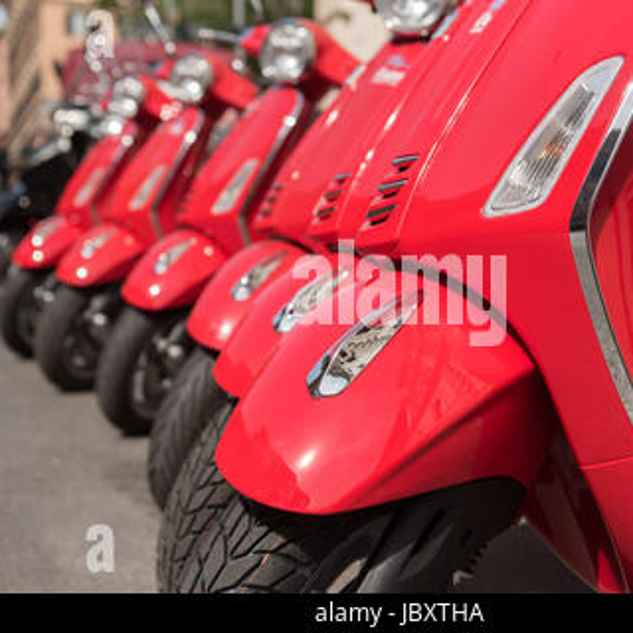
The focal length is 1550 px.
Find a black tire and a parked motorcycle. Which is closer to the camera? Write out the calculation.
Black tire: pixel (321, 544), depth: about 170.6 cm
Parked motorcycle: pixel (214, 218), depth: about 360.2 cm
Depths: 170.6 < 360.2
Answer: black tire
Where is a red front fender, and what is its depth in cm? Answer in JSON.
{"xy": [386, 414], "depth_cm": 168.6}
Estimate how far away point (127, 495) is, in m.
3.286
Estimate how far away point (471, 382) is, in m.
1.720
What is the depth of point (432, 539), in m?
1.725
